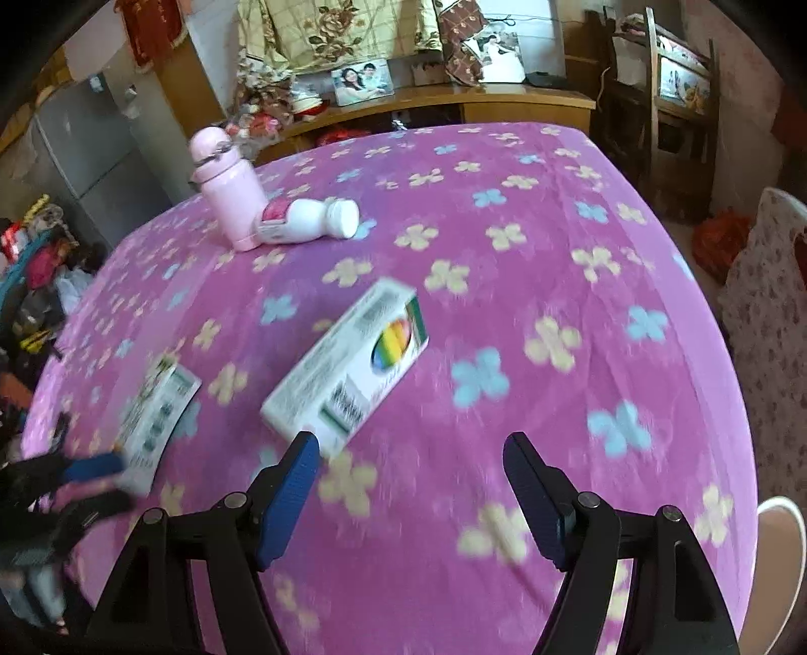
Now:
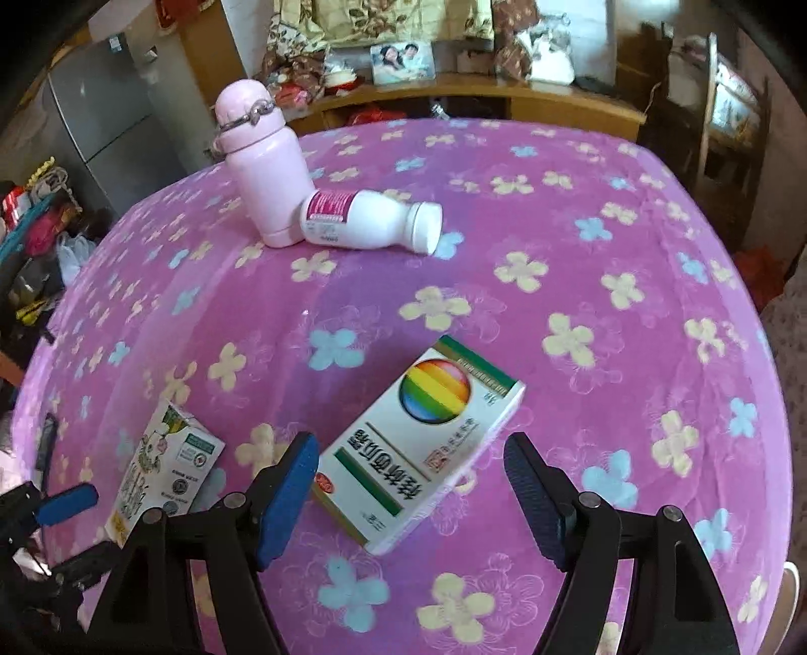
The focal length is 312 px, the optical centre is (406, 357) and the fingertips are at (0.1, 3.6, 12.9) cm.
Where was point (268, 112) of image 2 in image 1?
[228, 150]
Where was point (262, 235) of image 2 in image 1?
[232, 243]
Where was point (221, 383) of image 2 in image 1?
[202, 346]
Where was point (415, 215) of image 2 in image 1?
[332, 209]
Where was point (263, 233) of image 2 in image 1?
[233, 241]
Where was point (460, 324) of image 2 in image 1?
[363, 279]
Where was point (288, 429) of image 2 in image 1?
[245, 362]
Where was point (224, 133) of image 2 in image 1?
[198, 168]
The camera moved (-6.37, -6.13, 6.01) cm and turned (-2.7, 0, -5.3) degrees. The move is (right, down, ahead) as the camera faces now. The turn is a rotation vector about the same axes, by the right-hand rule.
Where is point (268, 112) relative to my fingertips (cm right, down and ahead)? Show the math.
Same point in image 1: (228, 150)
Lens distortion: too large to triangulate
Estimated depth ~ 16.8 cm
Right of the camera ~ -10.8 cm
Down from the camera ~ -19.2 cm
From the fingertips = (right, down, depth) - fingertips = (-10.8, -19.2, 16.8) - (0.1, 3.6, 12.9) = (-10.9, -22.8, 3.9) cm
Would the fingertips close on that exact spot? no
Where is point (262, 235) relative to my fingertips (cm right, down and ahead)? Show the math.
Same point in image 1: (232, 243)
Lens distortion: too large to triangulate
Estimated depth ~ 26.6 cm
Right of the camera ~ -14.2 cm
Down from the camera ~ -12.0 cm
From the fingertips = (right, down, depth) - fingertips = (-14.2, -12.0, 26.6) - (0.1, 3.6, 12.9) = (-14.3, -15.6, 13.7) cm
Would the fingertips close on that exact spot? no
